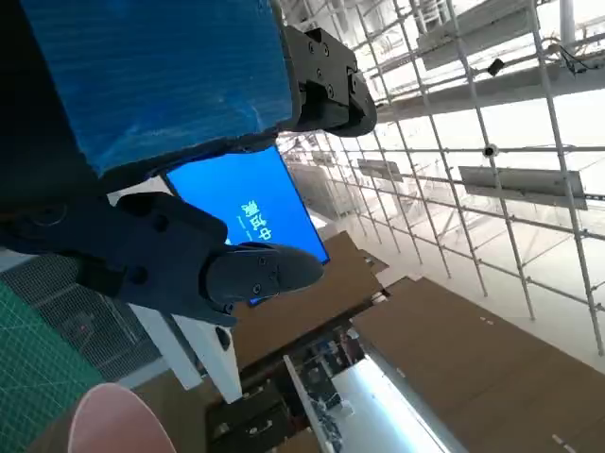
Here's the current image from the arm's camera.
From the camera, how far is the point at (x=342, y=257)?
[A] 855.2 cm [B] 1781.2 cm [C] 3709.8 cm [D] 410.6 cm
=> [D]
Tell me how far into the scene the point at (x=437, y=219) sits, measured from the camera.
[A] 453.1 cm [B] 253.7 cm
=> [A]
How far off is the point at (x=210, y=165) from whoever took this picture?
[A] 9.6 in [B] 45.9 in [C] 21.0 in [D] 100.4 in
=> [B]
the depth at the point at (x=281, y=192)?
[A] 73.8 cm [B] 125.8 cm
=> [B]
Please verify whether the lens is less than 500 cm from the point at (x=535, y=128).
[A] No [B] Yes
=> [B]
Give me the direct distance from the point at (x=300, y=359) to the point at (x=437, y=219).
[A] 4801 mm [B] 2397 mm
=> [B]
